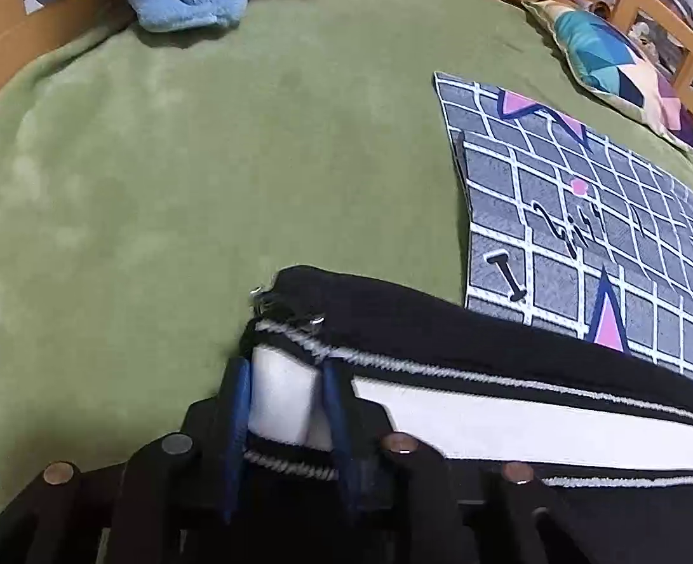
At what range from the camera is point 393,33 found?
1.312 ft

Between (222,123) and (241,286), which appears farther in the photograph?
(222,123)

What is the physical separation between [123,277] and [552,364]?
0.629 feet

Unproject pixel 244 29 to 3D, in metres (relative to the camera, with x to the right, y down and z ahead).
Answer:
(-0.093, -0.255, 0.326)

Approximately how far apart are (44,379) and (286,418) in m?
0.102

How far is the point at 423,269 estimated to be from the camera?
0.655ft

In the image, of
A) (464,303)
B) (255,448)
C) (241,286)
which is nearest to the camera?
(255,448)

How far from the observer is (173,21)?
26.7 cm

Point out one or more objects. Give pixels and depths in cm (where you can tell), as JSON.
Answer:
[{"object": "green blanket", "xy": [86, 210], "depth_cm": 16.9}, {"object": "grey checked sheet", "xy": [638, 236]}]

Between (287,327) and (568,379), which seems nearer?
(287,327)

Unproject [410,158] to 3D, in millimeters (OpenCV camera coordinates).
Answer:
(45, -81, 252)

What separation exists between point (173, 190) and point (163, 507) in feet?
0.576

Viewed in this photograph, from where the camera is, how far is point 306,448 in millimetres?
107

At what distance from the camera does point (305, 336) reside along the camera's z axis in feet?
0.398

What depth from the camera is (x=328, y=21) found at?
1.252 ft

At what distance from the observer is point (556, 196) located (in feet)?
0.828

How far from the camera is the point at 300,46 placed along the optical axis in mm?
324

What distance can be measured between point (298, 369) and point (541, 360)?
0.335 feet
